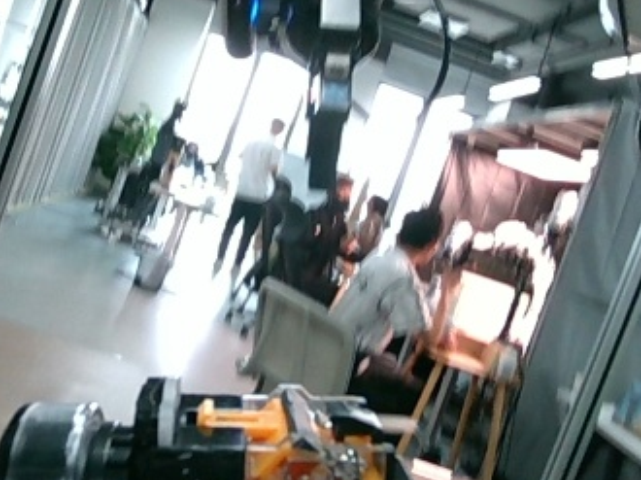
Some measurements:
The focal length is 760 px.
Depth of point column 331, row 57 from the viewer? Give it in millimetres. 468 mm
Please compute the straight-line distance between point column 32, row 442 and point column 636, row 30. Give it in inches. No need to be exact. 26 in
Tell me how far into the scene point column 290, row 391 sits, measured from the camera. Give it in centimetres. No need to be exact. 15 cm
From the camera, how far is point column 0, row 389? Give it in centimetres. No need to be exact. 105 cm
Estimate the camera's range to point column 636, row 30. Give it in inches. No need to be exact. 26 in
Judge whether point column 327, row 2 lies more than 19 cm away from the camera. yes
